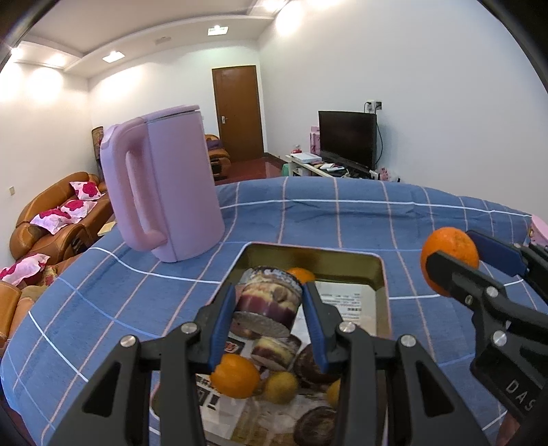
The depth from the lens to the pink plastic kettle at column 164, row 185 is 23.4 cm.
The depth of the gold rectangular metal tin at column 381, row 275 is 17.8 cm.
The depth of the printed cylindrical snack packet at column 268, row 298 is 9.8 cm.
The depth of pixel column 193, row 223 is 28.2 cm.
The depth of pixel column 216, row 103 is 335.4 cm.
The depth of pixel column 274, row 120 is 336.0 cm.
